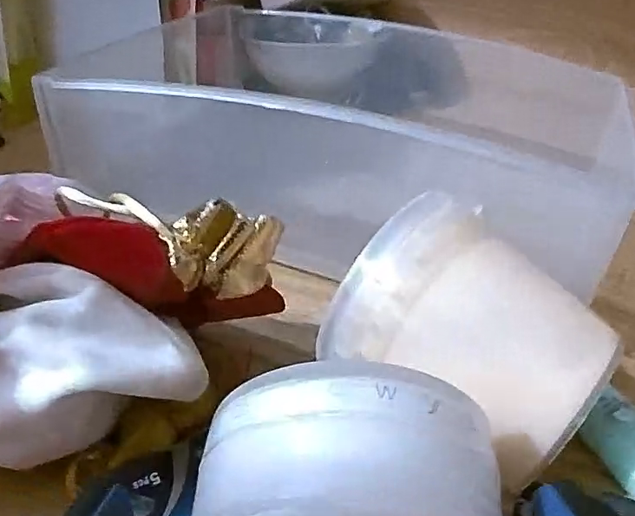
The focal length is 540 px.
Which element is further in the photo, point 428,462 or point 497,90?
point 497,90

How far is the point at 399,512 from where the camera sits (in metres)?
0.078

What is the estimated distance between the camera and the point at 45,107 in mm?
226

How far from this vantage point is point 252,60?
1.152 ft

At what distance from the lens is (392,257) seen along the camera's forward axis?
0.426 ft

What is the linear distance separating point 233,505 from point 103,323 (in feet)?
0.189

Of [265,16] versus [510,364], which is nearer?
[510,364]

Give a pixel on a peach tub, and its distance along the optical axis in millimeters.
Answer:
(478, 323), 121 millimeters

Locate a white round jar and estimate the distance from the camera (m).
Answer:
(348,496), 0.080 m

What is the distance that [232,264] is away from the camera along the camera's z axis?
0.452 feet

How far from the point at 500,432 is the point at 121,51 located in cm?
26.0

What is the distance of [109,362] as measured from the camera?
117 millimetres

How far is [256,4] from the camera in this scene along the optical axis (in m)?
0.369

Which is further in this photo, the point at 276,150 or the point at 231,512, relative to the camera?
the point at 276,150

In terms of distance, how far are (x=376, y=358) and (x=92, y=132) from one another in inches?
6.80

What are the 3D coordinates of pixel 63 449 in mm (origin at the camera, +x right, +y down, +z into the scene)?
(-69, 49, 126)

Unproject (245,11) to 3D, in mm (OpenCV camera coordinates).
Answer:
(-48, -165, 330)

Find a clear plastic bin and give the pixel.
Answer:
(339,158)

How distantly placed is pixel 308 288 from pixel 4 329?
0.123m

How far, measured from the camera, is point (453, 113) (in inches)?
12.14
